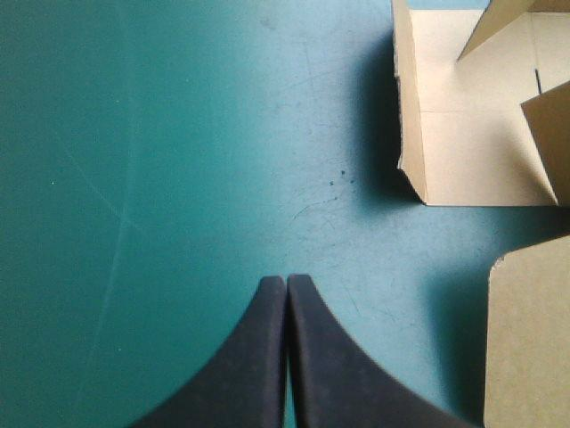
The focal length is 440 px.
depth of the point at x=283, y=155
Give it in cm. Answer in a sentence. Answer: It's 34.8 centimetres away.
distance from camera to the point at x=340, y=140? Give it in cm. Tell me briefly. Answer: Somewhere near 35.0 centimetres.
depth of the brown box @ x=463, y=152
Give it in cm. Tell me briefly. Answer: Roughly 34.4 centimetres from the viewpoint.
distance camera the teal-green cover @ x=179, y=160
Give it in cm. Tell me briefly. Answer: 34.6 centimetres.
How far are the point at x=283, y=155 and the point at x=491, y=53 from each other? Give it in cm. Tell me briefly. Answer: approx 18.8 centimetres
how far away is the point at x=296, y=152 from the camera in this shot
Give it in cm. Tell me briefly. Answer: About 34.8 centimetres.
